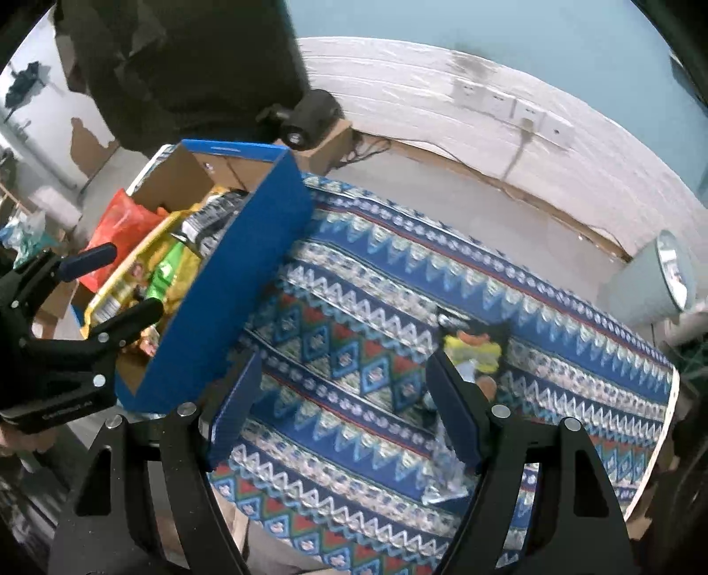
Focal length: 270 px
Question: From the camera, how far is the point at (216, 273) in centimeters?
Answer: The point at (216, 273) sits about 22.9 centimeters away.

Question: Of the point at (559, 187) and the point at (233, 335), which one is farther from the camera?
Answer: I think the point at (559, 187).

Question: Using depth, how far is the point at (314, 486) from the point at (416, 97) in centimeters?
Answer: It's about 89.7 centimeters.

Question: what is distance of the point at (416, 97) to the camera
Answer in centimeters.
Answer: 63.8 centimeters, roughly.

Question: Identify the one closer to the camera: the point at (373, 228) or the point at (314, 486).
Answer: That would be the point at (314, 486).

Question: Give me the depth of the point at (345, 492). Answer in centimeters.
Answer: It's roughly 22.1 centimeters from the lens.

